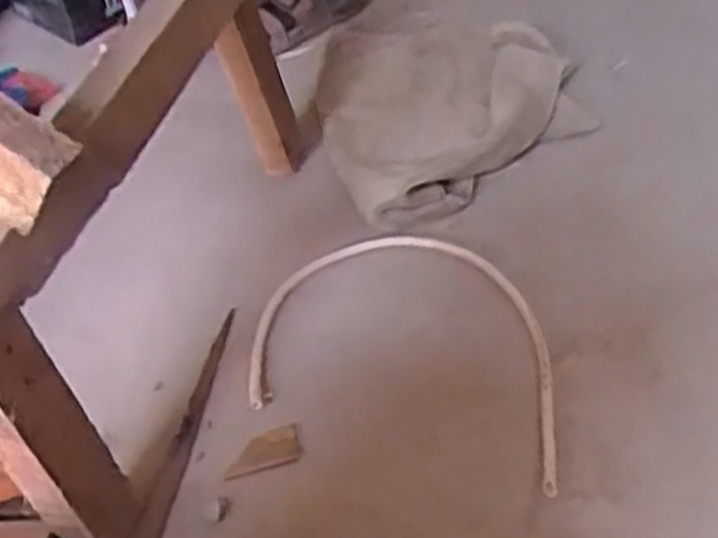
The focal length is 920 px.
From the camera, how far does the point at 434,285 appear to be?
93.5cm

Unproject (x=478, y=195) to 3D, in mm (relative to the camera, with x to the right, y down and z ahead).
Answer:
(137, -85, 1062)

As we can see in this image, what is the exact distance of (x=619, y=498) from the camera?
31.47 inches

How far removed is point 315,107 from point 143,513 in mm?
590

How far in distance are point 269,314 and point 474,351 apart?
0.688 ft

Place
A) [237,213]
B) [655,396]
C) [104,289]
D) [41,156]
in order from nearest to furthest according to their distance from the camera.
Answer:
1. [41,156]
2. [655,396]
3. [104,289]
4. [237,213]

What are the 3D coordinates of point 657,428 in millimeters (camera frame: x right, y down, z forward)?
(272, 145, 843)

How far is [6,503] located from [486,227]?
0.556m

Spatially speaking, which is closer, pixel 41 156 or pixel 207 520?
pixel 41 156

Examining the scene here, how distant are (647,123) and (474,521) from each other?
22.96 inches

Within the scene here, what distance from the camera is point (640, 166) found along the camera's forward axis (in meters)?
1.076

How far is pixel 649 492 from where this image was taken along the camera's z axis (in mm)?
801

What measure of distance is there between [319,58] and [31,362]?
0.826 meters

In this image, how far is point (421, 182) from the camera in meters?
1.019

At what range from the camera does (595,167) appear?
42.31 inches

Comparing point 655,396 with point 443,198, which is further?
point 443,198

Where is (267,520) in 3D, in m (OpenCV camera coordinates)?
(-0.078, 0.213, 0.786)

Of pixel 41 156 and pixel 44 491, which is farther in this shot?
pixel 44 491

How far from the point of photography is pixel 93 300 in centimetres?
100.1

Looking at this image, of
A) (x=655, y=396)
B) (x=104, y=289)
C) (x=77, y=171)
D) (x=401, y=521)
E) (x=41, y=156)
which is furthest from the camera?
(x=104, y=289)

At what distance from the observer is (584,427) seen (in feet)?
2.782

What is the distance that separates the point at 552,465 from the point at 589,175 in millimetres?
394

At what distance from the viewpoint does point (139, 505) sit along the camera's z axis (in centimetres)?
79.3
